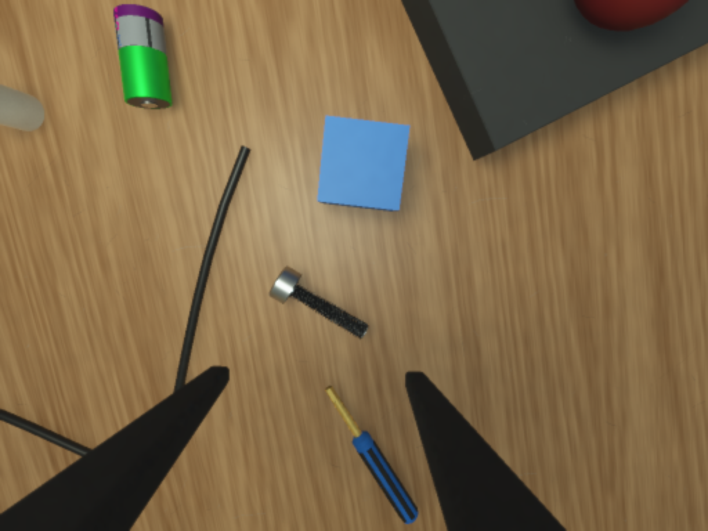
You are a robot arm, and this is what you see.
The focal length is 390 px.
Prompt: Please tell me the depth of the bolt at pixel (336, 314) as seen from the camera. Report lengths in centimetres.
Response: 25 cm

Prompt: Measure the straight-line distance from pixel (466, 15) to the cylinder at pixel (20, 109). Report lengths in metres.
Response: 0.26 m

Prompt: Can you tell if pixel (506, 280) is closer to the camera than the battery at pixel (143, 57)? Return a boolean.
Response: False

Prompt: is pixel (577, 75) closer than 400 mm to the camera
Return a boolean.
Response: True

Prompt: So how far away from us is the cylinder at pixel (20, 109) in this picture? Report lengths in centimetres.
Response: 23 cm

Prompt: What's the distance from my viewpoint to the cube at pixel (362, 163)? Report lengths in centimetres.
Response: 21 cm

